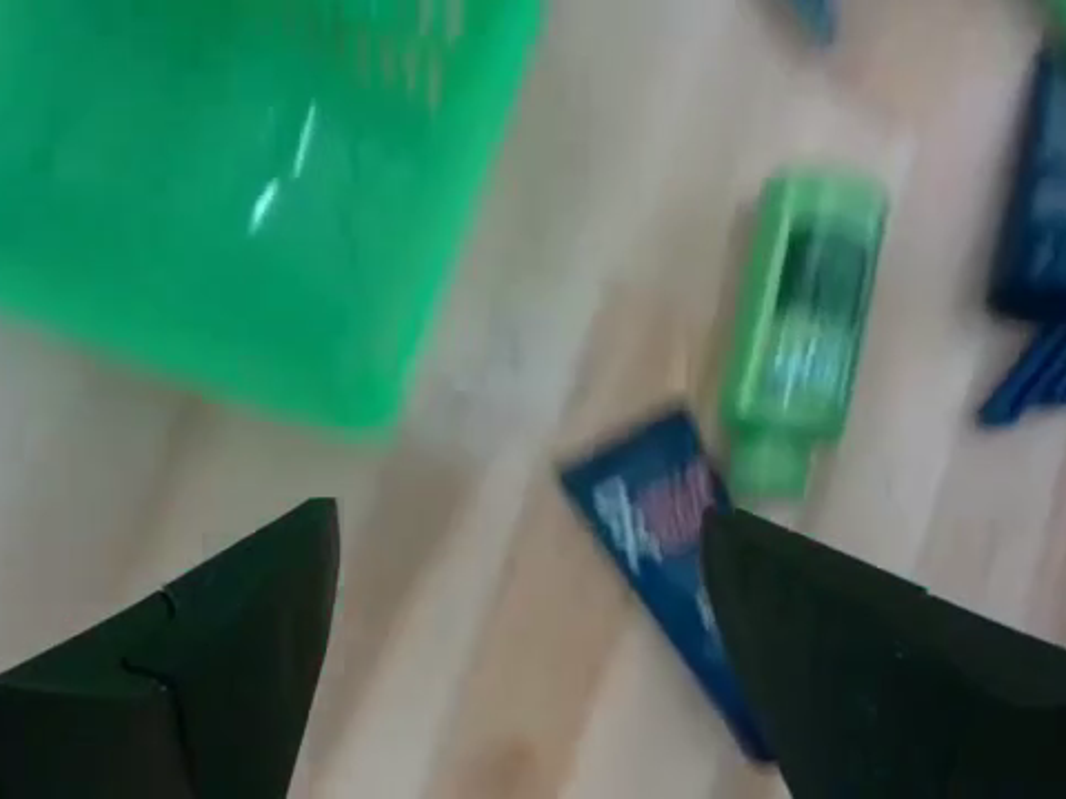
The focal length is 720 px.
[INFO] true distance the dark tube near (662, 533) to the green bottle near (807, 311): 7.6 cm
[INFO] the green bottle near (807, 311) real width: 3.6 cm
